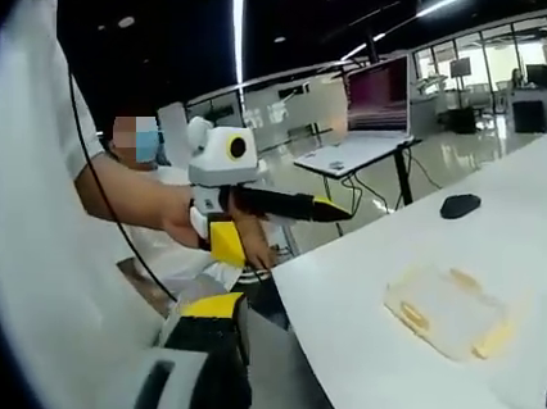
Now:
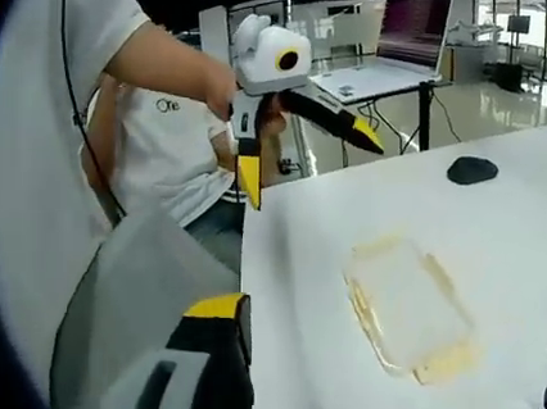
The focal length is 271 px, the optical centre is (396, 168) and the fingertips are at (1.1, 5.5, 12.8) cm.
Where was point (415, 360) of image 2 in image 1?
[471, 344]
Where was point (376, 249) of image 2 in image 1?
[407, 278]
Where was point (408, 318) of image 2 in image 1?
[452, 317]
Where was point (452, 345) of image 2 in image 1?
[494, 325]
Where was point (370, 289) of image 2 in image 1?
[412, 307]
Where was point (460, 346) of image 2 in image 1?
[501, 324]
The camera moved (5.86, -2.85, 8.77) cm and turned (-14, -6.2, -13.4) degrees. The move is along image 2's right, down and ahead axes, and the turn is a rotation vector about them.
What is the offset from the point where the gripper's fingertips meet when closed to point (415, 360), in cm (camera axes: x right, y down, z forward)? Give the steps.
In image 1: (471, 344)
Lens distortion: significant, but it mostly cancels in the depth
Without the rotation = (471, 344) rotated by (14, 6.2, 13.4) degrees = (460, 279)
Shift in y = 279 − 360 = -81 px
Pixels from centre = 279 − 168 = 111 px
Depth = (focal length × move down − pixels from centre × move ahead) ÷ shift = (271 × (-2.85) − 111 × 8.77) ÷ (-81) = (-772.35 − 973.47) ÷ (-81) = -1745.82 ÷ (-81) = 21.6 cm
Right of the camera ≈ 1.8 cm
Down from the camera ≈ 18.9 cm
From the fingertips = (right, down, depth) − fingertips = (1.8, 18.9, 21.6) − (1.1, 5.5, 12.8) = (0.7, 13.4, 8.8) cm
Is that point where the fingertips would close? no
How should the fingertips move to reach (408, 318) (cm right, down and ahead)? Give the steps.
In image 1: (452, 317)
Lens distortion: too large to triangulate
Depth ≈ 26.4 cm
Right of the camera ≈ 1.3 cm
Down from the camera ≈ 16.5 cm
From the fingertips = (right, down, depth) − fingertips = (1.3, 16.5, 26.4) − (1.1, 5.5, 12.8) = (0.2, 11.0, 13.6) cm
Is that point where the fingertips would close? no
